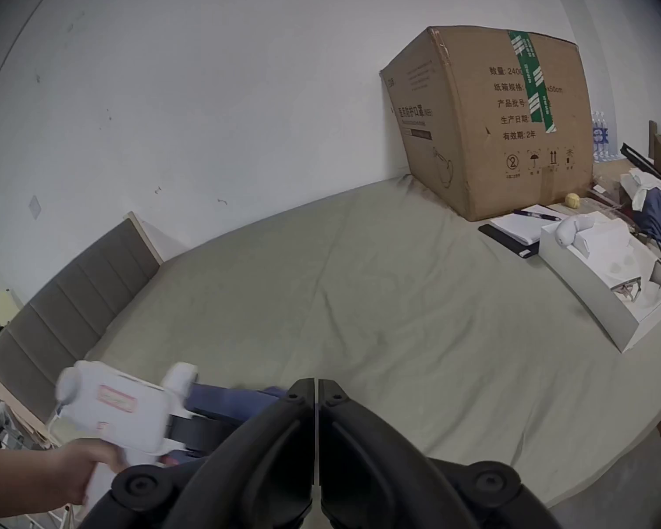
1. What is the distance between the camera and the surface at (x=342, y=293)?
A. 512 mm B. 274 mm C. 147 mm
A
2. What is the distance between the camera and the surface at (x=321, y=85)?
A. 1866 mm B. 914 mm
B
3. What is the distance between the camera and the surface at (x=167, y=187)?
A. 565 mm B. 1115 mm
B
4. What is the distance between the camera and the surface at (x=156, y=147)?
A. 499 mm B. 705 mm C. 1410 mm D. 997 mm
D
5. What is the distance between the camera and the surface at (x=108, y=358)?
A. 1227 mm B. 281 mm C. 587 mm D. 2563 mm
C
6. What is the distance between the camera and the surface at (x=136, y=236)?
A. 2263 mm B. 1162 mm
B
